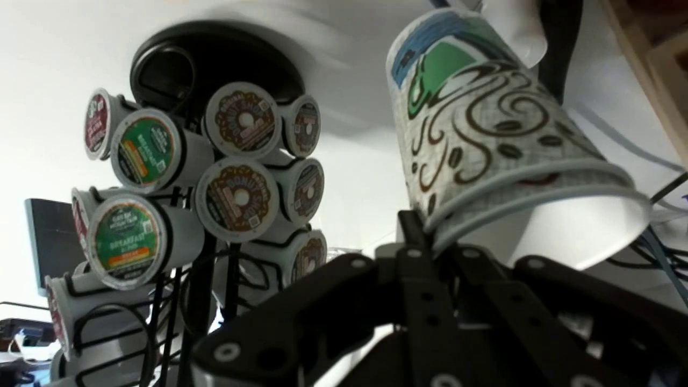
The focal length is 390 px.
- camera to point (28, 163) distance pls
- 447 mm
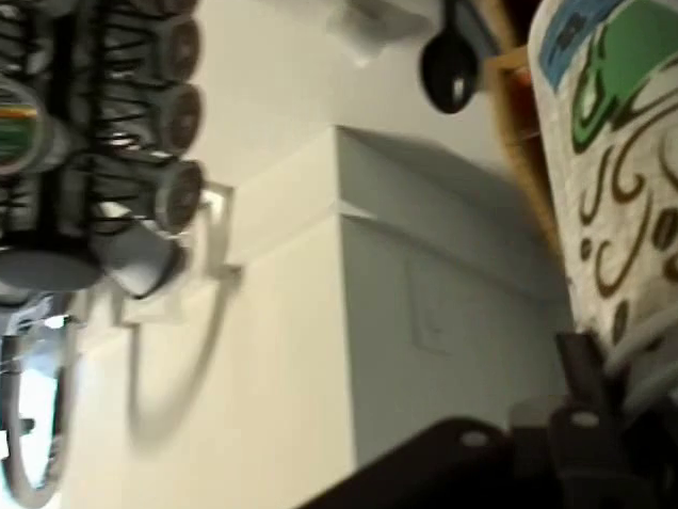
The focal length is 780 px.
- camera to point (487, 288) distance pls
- 1077 mm
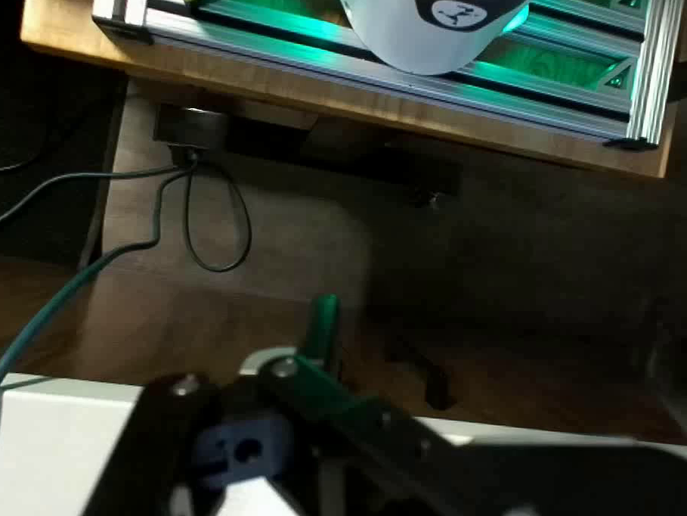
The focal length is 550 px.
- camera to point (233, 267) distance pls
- 1232 mm
